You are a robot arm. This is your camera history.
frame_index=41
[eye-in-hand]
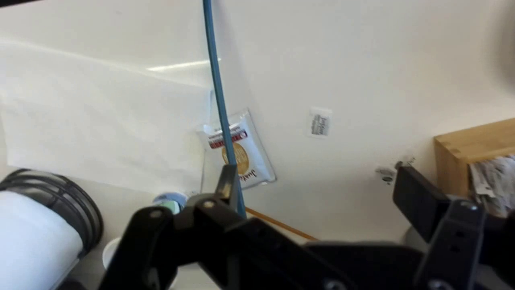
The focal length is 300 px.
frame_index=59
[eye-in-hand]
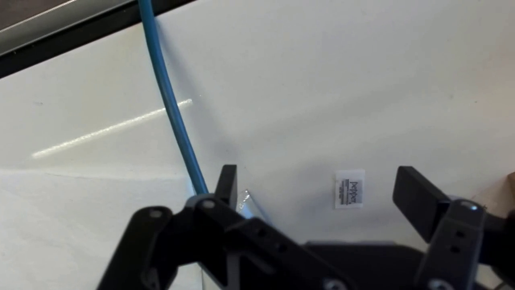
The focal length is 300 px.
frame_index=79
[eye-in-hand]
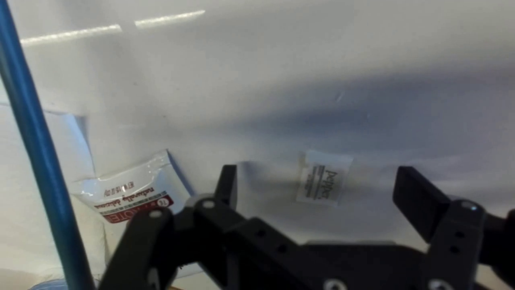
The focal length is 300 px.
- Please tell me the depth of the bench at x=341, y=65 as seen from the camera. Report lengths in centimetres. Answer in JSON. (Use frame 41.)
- {"estimate_cm": 33.6}
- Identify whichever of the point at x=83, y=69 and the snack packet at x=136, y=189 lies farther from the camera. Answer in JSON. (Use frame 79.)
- {"estimate": "snack packet at x=136, y=189"}
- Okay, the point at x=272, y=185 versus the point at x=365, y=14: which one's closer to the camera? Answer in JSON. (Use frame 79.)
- {"estimate": "point at x=365, y=14"}
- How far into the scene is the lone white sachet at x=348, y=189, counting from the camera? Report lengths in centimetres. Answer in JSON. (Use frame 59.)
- {"estimate_cm": 26.3}
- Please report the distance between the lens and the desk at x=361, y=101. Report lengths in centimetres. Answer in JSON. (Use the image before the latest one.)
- {"estimate_cm": 23.2}
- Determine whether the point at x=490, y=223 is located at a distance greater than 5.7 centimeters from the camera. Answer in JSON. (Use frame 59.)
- {"estimate": true}
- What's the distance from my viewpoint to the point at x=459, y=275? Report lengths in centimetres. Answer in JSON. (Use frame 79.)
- {"estimate_cm": 7.2}
